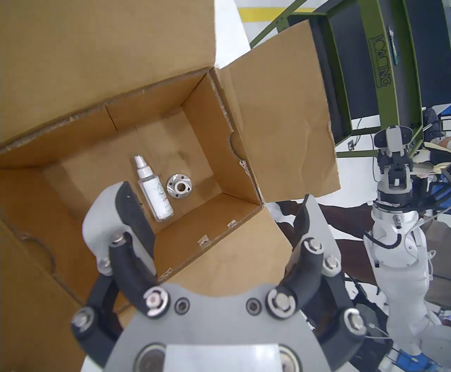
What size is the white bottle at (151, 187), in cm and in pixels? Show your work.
Actual size ≈ 12.1 cm
Edges: (137, 155), (166, 218)
Apparent size = √((166 − 137)² + (218 − 155)²) = 69 px
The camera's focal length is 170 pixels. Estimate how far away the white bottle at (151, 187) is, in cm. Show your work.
Depth = focal length × actual size ÷ apparent size = 170 × 12.1 ÷ 69 = 29.8 cm
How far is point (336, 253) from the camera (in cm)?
8.0
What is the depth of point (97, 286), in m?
0.075
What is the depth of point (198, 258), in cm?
23.2
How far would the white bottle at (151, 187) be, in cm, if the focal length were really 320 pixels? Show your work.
Depth = focal length × actual size ÷ apparent size = 320 × 12.1 ÷ 69 = 56.1 cm
